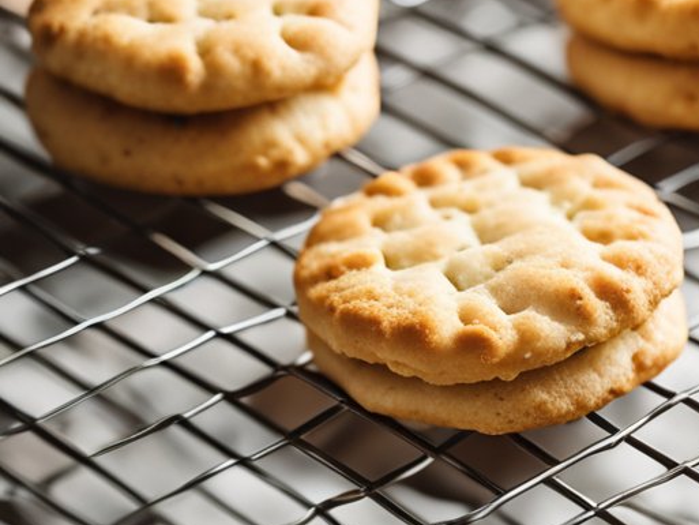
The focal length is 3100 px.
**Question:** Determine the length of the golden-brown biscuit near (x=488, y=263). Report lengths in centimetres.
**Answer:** approximately 5.9 cm

